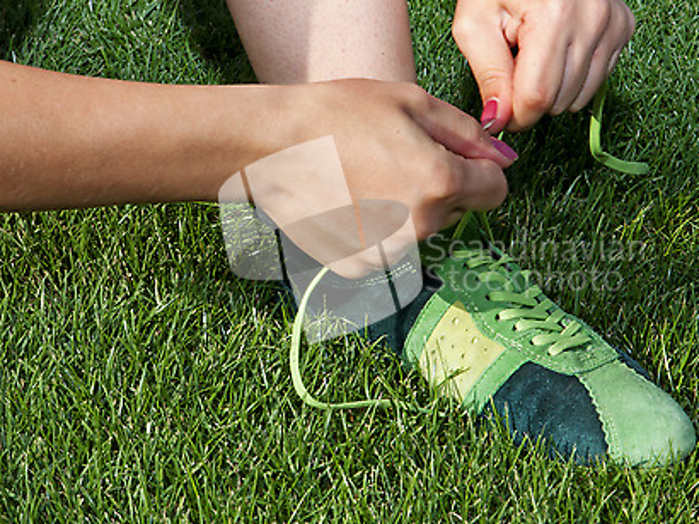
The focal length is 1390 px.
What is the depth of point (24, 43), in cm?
94.2
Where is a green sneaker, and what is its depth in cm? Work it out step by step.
Pixel: (525, 357)
Edges: (321, 275), (693, 446)
Apparent span = sqrt((693 - 321)^2 + (446 - 275)^2) = 409 px
Real span ≈ 21.0 cm
Depth = focal length * real span / apparent span = 1390 * 21.0 / 409 = 71.4 cm
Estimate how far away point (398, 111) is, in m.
0.609
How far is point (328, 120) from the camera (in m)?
0.602
